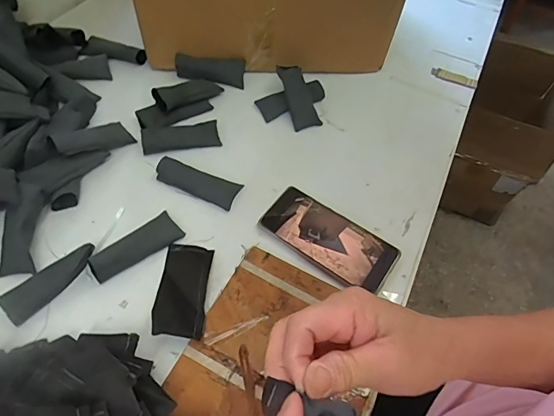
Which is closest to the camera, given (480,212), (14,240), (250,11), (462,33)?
(14,240)

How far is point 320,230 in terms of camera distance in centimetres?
49.3

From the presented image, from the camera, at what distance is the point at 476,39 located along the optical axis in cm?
74.3

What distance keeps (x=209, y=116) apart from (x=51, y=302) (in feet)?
1.040

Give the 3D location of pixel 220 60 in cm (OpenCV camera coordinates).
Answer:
(-8.7, -23.0, 63.3)

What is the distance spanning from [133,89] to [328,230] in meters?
0.372

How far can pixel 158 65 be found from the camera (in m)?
0.645

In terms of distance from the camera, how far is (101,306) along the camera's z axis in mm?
435

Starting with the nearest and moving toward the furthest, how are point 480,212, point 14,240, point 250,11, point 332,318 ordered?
point 332,318, point 14,240, point 250,11, point 480,212

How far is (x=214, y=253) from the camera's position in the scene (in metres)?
0.479

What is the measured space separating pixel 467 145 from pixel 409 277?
85.0 cm

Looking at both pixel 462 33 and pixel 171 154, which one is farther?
pixel 462 33

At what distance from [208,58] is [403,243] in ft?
1.301

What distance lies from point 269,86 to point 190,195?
22.3cm

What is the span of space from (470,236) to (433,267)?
0.178 metres

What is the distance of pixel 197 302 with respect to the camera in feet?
1.416

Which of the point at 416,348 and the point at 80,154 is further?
the point at 80,154

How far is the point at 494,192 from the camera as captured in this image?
128.8 cm

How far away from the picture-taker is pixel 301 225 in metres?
0.495

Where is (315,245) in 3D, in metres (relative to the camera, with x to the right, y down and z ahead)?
(0.046, 0.044, 0.478)

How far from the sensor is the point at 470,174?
4.134 ft

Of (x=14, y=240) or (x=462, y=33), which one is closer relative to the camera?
(x=14, y=240)

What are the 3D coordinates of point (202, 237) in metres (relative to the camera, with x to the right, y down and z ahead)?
(-0.089, 0.035, 0.488)
